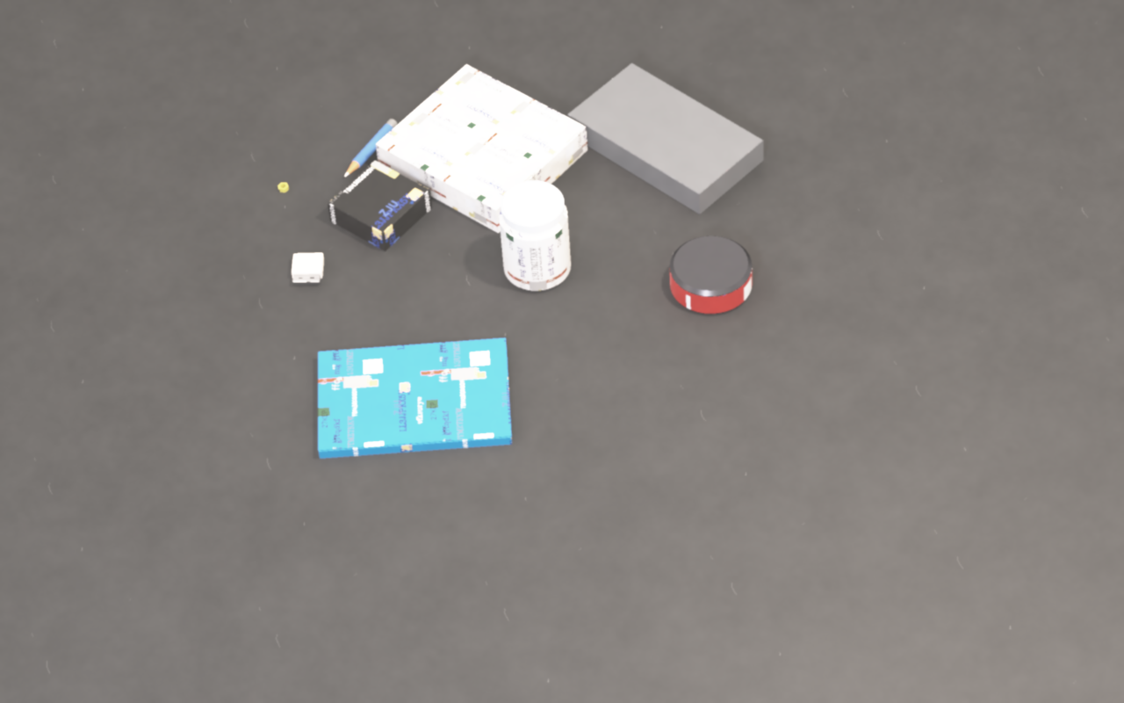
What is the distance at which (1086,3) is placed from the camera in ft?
10.959

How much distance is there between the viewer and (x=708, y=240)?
307.9 cm

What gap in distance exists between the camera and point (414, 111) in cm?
322.5

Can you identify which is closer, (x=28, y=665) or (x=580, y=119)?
(x=28, y=665)

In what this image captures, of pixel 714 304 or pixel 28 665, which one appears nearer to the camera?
pixel 28 665

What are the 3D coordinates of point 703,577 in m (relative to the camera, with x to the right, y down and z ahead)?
(0.136, 0.216, 2.836)

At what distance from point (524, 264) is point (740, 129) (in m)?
0.304

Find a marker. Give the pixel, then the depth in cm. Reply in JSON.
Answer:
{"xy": [371, 147], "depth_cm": 322.9}

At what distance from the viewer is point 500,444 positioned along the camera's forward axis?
2955mm

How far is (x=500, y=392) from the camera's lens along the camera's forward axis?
2987mm

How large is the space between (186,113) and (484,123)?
34.4cm

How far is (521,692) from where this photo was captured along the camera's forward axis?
2.759 m

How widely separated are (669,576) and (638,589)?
33mm

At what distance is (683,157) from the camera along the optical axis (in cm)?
316.5

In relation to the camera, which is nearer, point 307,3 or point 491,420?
point 491,420

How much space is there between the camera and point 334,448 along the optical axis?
2.949 m

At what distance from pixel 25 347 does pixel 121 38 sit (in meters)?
0.470

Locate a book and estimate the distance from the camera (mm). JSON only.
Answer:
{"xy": [414, 398], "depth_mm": 2987}

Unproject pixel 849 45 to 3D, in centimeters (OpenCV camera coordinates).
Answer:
(32.1, -34.2, 331.4)
